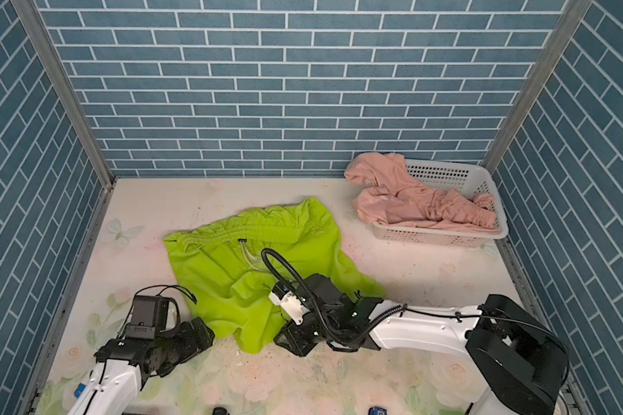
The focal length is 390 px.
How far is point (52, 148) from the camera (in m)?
0.995
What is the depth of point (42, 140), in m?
0.950
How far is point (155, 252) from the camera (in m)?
1.074
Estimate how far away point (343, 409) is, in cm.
81.7
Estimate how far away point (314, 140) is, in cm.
117.6
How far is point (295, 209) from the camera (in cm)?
107.6
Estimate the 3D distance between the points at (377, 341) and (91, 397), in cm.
42.4
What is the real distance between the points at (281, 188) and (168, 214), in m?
0.351
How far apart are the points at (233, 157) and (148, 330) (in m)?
0.685
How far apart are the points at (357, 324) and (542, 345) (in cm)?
25.2
